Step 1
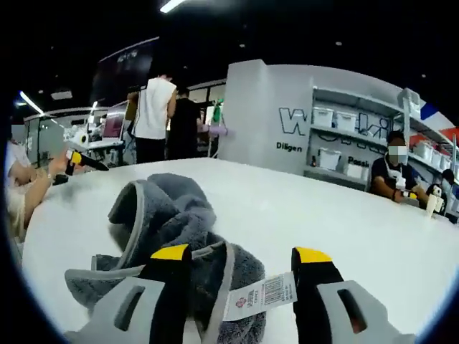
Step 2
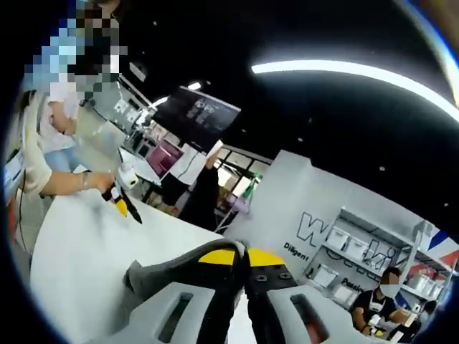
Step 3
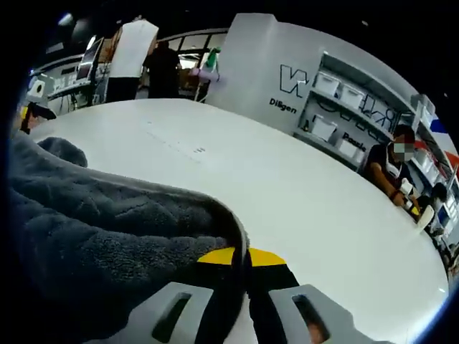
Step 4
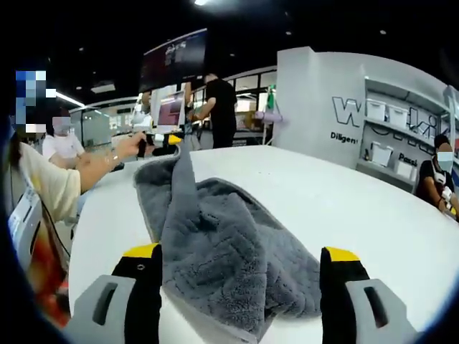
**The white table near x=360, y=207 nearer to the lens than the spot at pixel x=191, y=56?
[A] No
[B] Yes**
B

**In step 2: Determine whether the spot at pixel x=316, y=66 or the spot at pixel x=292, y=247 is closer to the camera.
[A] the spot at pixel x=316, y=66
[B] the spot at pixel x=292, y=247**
A

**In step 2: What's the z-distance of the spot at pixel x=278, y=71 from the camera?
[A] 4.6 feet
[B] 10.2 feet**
A

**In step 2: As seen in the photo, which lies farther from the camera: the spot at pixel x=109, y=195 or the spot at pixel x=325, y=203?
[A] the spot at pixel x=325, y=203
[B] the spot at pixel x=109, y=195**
A

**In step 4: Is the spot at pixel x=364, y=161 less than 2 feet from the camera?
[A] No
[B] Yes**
A

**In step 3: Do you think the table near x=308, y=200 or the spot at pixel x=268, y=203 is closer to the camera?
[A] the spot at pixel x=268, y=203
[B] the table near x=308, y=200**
A

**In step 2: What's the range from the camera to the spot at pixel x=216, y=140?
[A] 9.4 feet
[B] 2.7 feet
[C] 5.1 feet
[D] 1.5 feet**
B

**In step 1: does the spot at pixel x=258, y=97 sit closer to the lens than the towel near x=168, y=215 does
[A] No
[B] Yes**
A

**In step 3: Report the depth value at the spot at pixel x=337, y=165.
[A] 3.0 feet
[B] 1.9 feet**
B

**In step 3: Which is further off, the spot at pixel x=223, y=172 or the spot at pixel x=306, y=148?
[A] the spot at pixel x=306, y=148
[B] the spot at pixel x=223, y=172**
A

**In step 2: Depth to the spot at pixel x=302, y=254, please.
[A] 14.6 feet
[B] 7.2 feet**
B

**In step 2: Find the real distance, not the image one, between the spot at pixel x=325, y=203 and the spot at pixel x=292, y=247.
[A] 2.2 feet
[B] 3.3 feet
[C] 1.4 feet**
B

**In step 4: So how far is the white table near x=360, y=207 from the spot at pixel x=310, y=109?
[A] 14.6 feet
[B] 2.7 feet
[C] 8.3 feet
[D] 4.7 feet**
C

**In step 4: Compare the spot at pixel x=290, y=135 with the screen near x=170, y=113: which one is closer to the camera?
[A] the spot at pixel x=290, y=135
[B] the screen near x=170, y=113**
B

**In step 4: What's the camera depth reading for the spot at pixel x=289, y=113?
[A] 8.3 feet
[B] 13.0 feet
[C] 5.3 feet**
A

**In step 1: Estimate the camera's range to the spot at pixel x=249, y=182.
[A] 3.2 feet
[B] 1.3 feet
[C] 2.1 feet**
C

